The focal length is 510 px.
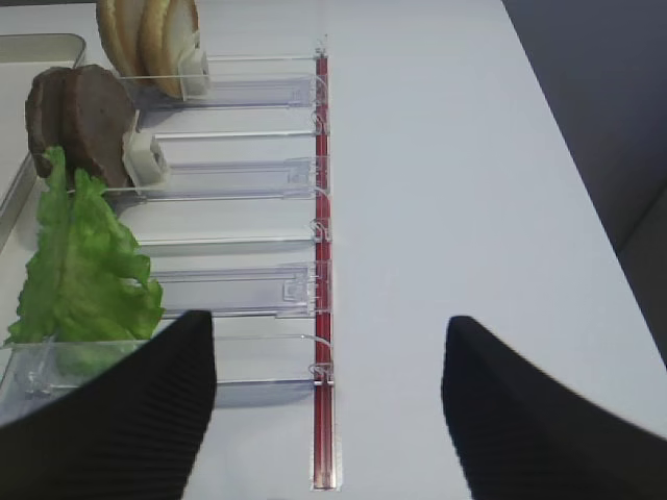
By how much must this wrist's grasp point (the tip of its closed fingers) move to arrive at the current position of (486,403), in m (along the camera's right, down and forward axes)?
(0.028, 0.006, -0.028)

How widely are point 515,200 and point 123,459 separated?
360 millimetres

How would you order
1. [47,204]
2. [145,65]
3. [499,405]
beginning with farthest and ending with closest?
[145,65], [47,204], [499,405]

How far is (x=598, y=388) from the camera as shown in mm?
297

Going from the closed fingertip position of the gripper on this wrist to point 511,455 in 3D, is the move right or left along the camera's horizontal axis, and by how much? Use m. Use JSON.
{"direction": "right", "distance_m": 0.029}

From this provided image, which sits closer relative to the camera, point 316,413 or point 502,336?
point 316,413

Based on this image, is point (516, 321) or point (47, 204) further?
point (516, 321)

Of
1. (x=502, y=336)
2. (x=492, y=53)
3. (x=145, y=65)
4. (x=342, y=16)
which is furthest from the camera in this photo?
(x=342, y=16)

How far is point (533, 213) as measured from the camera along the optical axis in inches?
14.91

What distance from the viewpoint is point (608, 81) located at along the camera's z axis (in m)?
0.690

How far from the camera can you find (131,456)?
7.5 centimetres

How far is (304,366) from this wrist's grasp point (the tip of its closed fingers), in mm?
194

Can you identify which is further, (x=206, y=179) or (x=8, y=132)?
(x=8, y=132)

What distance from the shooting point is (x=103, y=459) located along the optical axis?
6.5cm

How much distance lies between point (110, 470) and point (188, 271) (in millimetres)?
292

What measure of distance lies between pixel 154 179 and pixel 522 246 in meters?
0.274

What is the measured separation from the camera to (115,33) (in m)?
0.396

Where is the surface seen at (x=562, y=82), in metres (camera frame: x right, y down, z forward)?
(0.301, -0.202, 0.684)

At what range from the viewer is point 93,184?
0.265 metres

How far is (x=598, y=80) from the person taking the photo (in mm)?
687

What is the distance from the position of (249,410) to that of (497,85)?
0.360 meters

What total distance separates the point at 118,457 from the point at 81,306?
241 mm

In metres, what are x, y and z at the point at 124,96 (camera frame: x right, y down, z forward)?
(-0.153, -0.100, 0.371)

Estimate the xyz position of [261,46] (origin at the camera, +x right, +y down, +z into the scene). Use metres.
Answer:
(-0.077, -0.191, 0.519)

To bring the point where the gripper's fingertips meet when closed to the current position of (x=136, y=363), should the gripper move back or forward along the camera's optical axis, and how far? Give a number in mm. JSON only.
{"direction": "back", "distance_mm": 32}

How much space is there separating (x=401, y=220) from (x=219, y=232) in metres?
0.134

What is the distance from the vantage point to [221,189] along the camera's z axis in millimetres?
399
